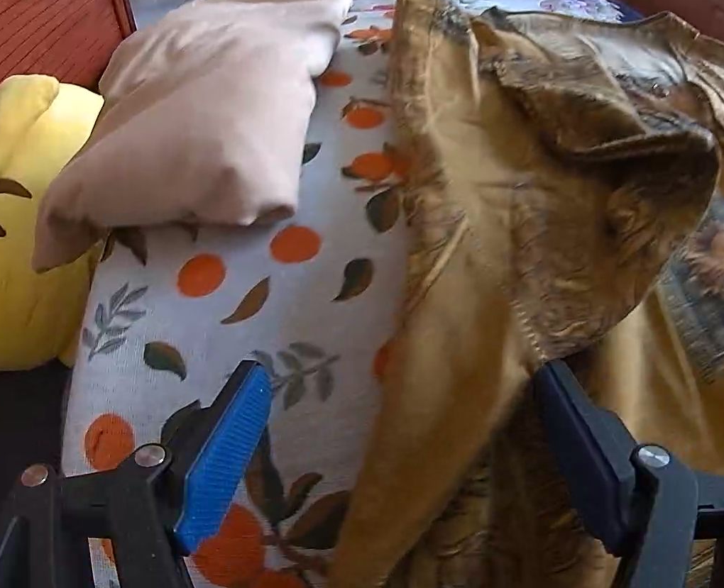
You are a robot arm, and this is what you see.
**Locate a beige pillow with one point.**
(207, 130)

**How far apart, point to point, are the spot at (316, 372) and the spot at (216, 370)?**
About 3 cm.

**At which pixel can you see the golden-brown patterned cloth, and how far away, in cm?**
(590, 208), 15 cm

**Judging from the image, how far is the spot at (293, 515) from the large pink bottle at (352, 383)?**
I don't see any large pink bottle in this image.

